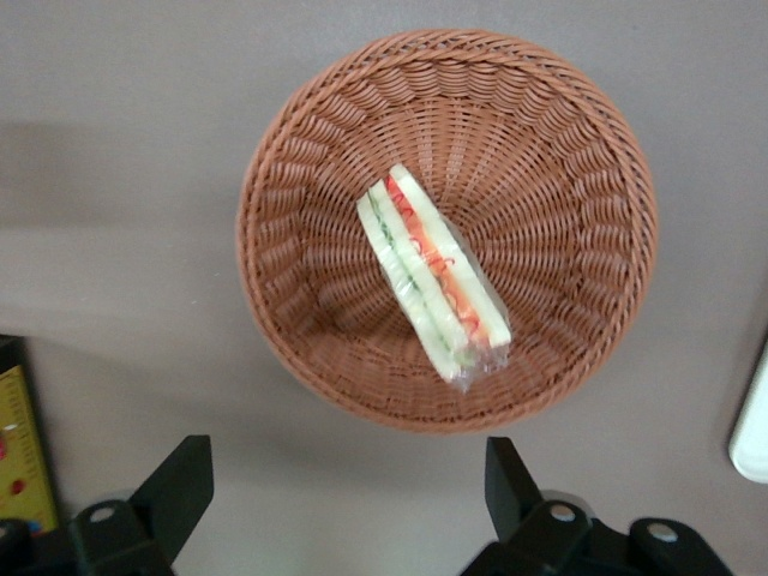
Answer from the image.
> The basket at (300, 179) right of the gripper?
no
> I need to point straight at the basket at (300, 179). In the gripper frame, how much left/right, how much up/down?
left 2.0 inches / up 4.2 inches
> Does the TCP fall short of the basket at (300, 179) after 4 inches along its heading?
yes
